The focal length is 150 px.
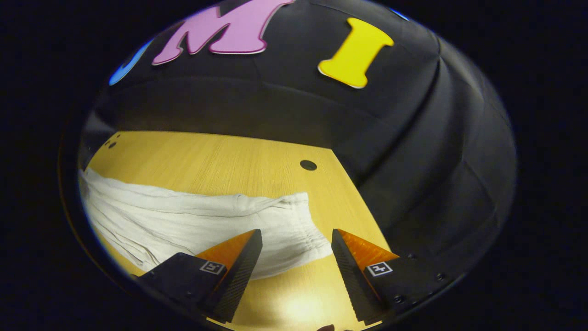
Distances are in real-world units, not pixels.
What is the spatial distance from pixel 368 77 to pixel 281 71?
249mm

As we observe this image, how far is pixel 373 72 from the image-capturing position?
29.6 cm

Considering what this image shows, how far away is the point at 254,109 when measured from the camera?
0.393 m

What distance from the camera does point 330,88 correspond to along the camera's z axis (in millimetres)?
351

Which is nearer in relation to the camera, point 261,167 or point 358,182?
point 261,167

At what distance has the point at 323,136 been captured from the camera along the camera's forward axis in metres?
0.514

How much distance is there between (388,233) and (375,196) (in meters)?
0.225

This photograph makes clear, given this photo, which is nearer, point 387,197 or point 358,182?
point 387,197

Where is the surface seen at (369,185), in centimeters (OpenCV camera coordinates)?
(34.0, 8.1, 61.4)

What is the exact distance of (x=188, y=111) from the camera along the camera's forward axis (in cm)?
34.2

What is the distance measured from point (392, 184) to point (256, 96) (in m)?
0.625

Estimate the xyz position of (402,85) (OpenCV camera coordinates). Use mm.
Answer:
(356, -318, 312)

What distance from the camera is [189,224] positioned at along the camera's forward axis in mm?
180

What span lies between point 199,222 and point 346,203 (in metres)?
0.314

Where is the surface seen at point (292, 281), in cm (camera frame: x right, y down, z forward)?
(-0.4, 18.9, 16.0)

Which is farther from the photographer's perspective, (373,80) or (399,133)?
(399,133)

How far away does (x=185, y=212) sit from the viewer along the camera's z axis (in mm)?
193

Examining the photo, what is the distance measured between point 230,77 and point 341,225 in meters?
0.485

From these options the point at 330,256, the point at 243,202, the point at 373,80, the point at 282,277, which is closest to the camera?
the point at 282,277

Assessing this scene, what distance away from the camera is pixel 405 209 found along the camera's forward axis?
48.2 cm

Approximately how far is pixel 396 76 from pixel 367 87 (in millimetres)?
127

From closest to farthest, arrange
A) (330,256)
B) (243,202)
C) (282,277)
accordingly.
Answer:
1. (282,277)
2. (330,256)
3. (243,202)

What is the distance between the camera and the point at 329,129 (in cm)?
48.8
